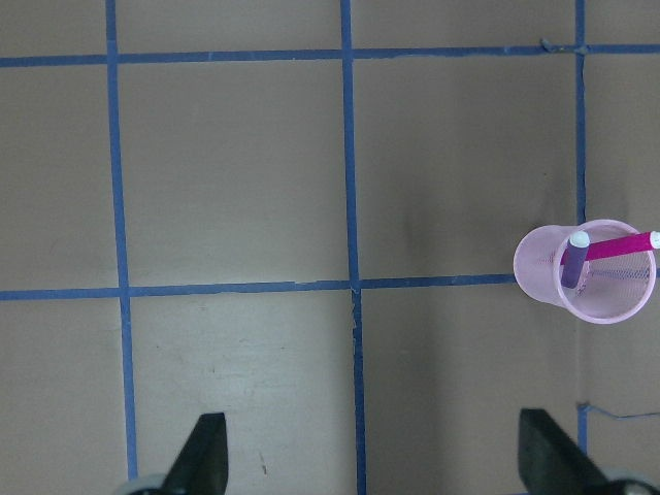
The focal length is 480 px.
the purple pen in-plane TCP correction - 19 centimeters right, then 4 centimeters up.
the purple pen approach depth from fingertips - 24 centimeters.
